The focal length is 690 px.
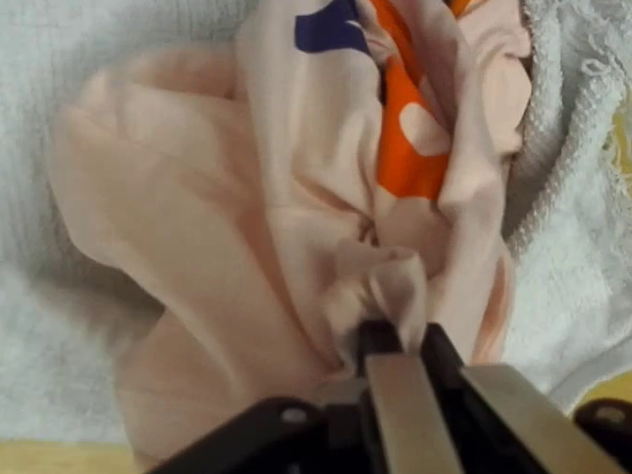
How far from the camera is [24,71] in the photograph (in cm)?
26.6

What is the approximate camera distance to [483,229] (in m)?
0.173

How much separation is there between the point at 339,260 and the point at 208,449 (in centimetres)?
7.3

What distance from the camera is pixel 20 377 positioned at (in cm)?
28.7

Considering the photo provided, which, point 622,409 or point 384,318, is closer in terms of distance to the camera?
point 622,409

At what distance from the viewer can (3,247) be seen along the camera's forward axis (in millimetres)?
278

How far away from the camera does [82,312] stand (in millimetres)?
288

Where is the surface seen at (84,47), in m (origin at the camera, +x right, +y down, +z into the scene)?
(-0.092, -0.075, 0.272)

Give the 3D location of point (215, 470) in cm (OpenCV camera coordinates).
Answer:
(-1.5, 3.4, 9.8)

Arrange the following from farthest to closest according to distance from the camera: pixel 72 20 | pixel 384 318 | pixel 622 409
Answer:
pixel 72 20 → pixel 384 318 → pixel 622 409

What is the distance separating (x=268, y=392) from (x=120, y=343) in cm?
14.5

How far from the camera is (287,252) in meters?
0.172

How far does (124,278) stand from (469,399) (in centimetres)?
19.8

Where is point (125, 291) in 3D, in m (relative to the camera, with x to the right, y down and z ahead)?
(-0.083, 0.024, 0.296)

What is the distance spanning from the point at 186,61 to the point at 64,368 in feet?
0.459

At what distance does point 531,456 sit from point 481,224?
79 millimetres

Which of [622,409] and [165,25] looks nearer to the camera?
[622,409]

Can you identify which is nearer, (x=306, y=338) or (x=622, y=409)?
(x=622, y=409)

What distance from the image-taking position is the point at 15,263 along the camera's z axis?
28.0cm

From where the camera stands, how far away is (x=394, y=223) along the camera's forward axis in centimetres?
17.5

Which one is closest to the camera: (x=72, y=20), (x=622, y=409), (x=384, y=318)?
(x=622, y=409)

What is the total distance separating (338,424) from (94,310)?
0.194 metres

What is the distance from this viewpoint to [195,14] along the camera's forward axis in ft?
0.927
